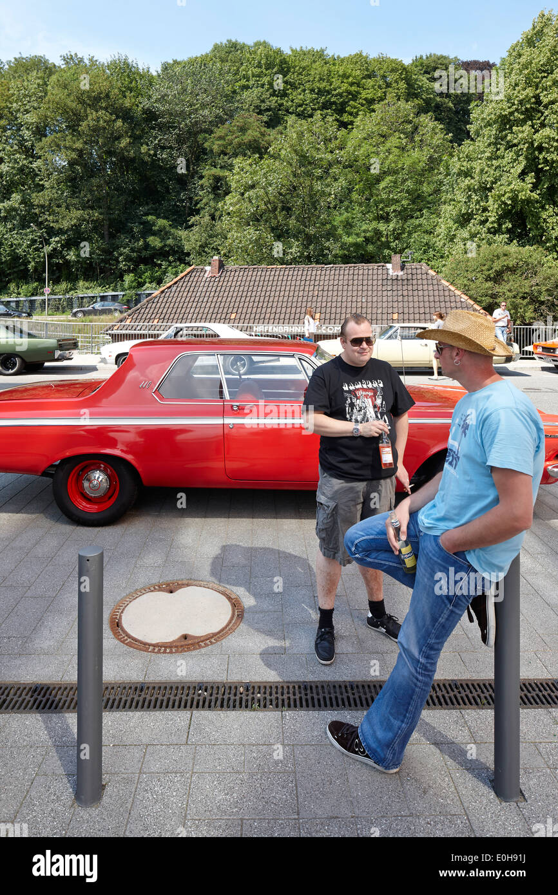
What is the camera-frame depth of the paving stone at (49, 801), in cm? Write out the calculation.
Opposite edges: (17, 809), (77, 809)
True span parallel to the image plane ~ 24.5 cm
Span in pixels = 77 - 17 = 60 px
Focal length ~ 690 px
Distance = focal length * true span / span in pixels = 690 * 24.5 / 60 = 281.8 cm
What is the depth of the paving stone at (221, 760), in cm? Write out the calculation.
Opposite edges: (194, 758), (244, 759)
True span parallel to the image plane ~ 22.8 cm
Span in pixels = sqrt((244 - 194)**2 + (759 - 758)**2) = 50 px
Distance = focal length * true span / span in pixels = 690 * 22.8 / 50 = 314.6 cm
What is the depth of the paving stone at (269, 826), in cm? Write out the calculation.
Opposite edges: (241, 828), (299, 827)
True span parallel to the image plane ~ 22.5 cm
Span in pixels = sqrt((299 - 241)**2 + (828 - 827)**2) = 58 px
Distance = focal length * true span / span in pixels = 690 * 22.5 / 58 = 267.7 cm
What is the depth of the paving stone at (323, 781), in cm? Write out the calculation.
Opposite edges: (323, 735), (330, 817)
True span parallel to the image plane ~ 35.4 cm
Span in pixels = sqrt((330 - 323)**2 + (817 - 735)**2) = 82 px
Distance = focal length * true span / span in pixels = 690 * 35.4 / 82 = 297.9 cm
